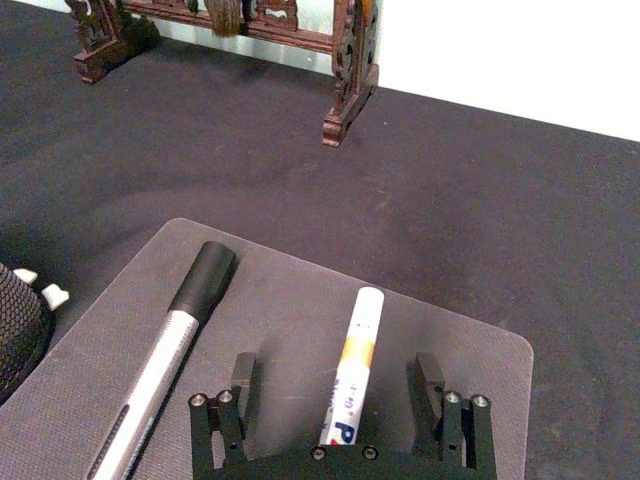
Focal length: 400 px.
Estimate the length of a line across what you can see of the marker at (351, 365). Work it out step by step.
Actual size ≈ 1.4 cm
Edges: (339, 363), (369, 370)
Size in the image = sqrt((369 - 339)^2 + (370 - 363)^2) = 31 px
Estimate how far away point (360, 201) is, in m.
0.268
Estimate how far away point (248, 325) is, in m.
0.210
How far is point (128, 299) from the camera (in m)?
0.222
